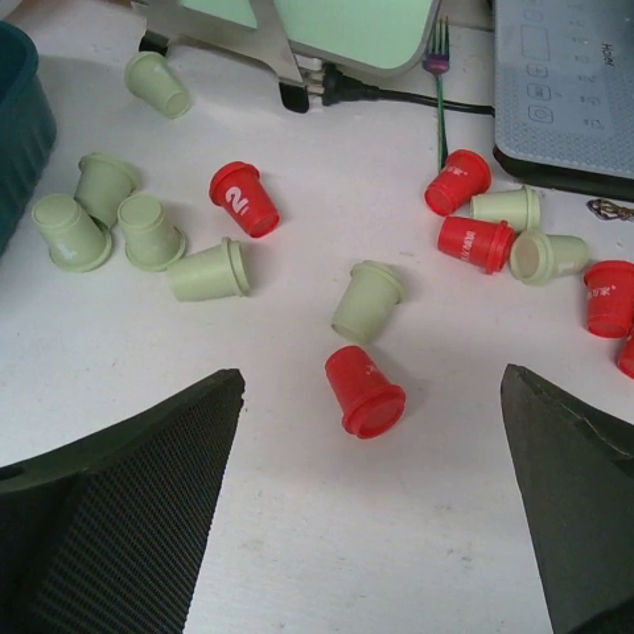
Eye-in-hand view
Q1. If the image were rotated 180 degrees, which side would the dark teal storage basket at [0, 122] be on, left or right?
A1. Right.

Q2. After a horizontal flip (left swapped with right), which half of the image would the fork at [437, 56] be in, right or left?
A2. Left.

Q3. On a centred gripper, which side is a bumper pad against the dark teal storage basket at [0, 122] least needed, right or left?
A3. Right.

